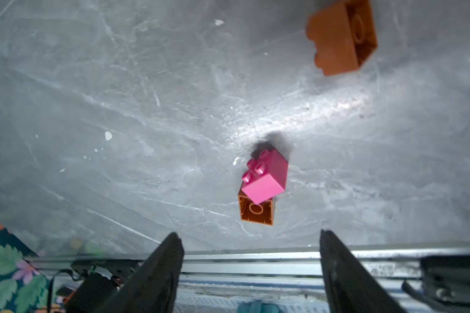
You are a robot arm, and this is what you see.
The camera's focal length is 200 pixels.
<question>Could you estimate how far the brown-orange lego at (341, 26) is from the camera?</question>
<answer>99 mm</answer>
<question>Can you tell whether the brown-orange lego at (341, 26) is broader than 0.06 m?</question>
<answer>no</answer>
